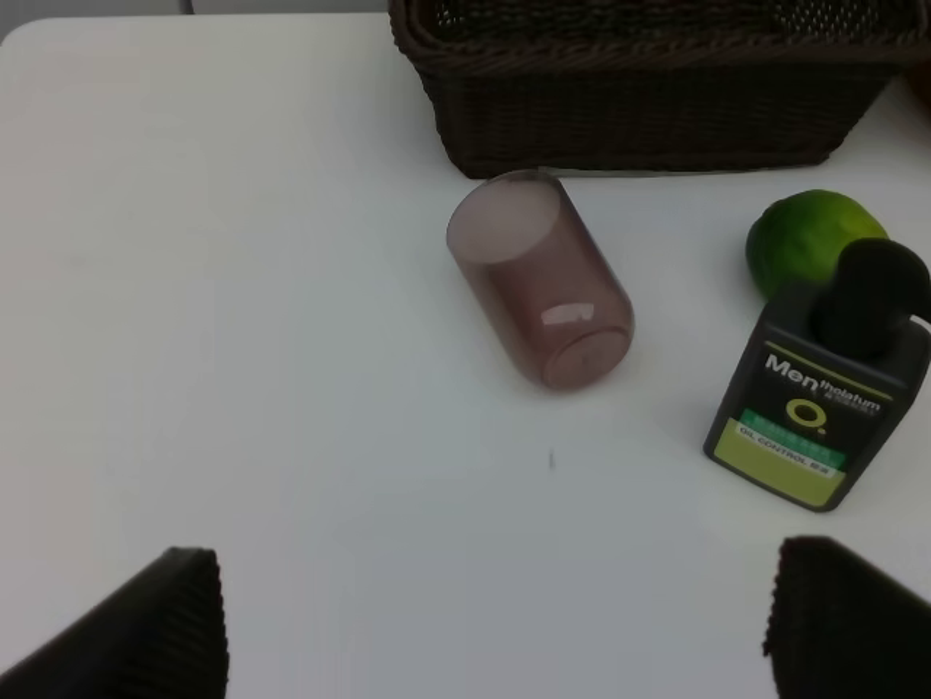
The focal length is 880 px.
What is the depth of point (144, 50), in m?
0.599
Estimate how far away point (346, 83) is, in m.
0.583
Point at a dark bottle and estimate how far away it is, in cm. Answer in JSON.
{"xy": [821, 401], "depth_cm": 34.4}
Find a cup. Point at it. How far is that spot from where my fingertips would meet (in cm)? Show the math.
Where the fingertips would meet: pixel (497, 570), depth ≈ 12.4 cm
Cup: pixel (543, 300), depth ≈ 40.4 cm
Ahead = object depth - fingertip depth = 40.4 - 12.4 = 28.0 cm
Right of the fingertips ≈ 2.9 cm
Down from the fingertips ≈ -5.5 cm
Distance = sqrt(ahead^2 + right^2 + down^2) = sqrt(28.0^2 + 2.9^2 + (-5.5)^2) = 28.7 cm
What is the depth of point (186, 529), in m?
0.397
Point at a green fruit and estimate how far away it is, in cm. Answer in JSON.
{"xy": [806, 232], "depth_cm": 44.2}
